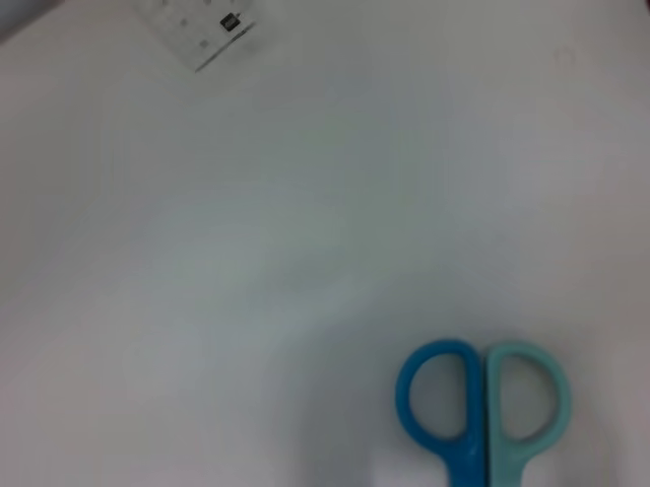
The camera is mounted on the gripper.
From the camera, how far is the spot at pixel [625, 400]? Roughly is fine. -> 7 inches
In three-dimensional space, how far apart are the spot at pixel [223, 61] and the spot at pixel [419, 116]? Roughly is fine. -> 3 inches
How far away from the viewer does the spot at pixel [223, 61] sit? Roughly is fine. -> 8 inches
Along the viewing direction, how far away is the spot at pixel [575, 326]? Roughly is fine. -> 8 inches
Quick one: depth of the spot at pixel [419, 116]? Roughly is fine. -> 8 inches
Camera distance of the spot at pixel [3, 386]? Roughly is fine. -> 8 inches
